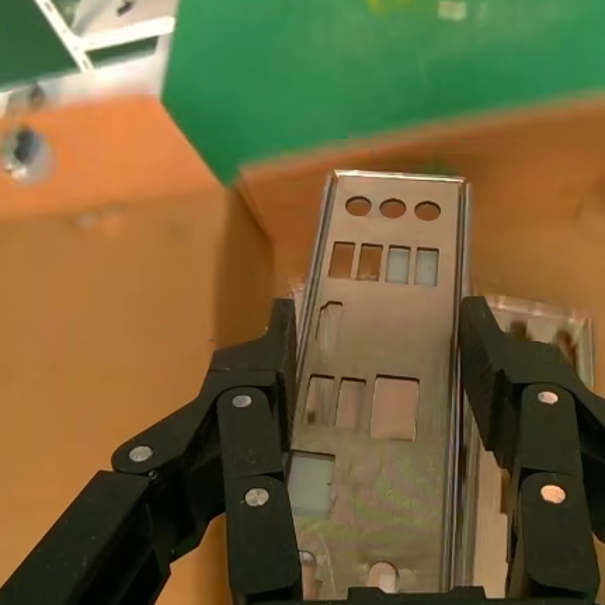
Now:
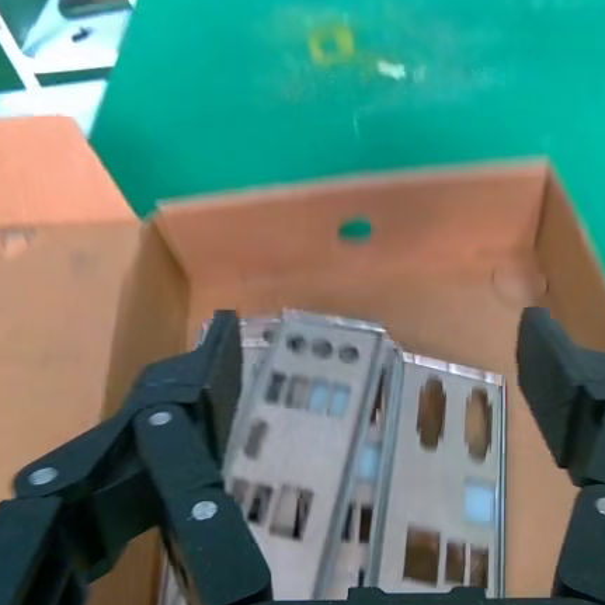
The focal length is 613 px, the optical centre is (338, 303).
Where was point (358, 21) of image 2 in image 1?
out of view
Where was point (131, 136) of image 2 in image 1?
[199, 106]
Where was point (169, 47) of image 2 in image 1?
[225, 11]
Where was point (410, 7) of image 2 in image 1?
out of view
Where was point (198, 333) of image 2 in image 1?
[287, 292]
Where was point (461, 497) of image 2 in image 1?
hidden
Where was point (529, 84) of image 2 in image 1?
[600, 10]
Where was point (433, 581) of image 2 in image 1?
hidden
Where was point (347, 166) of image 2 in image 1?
[416, 115]
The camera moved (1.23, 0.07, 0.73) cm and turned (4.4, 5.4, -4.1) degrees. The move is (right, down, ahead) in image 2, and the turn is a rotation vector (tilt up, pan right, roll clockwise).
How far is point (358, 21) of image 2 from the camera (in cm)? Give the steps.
Same point in image 1: out of view, so can't triangulate
Depth by eye ≈ 43.7 cm
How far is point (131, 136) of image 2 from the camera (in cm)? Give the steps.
Same point in image 1: (199, 106)
Lens distortion: small
Without the rotation = (199, 106) rotated by (-4.4, -5.4, 4.1) degrees = (154, 141)
Parallax in x = 154 − 131 = 23 px
Pixels from centre = 154 − 338 = -184 px
Depth = (focal length × move right − pixels from centre × move ahead) ÷ parallax = (613 × 1.23 − (-184) × 0.73) ÷ 23 = (753.99 − (-134.32)) ÷ 23 = 888.31 ÷ 23 = 38.6 cm
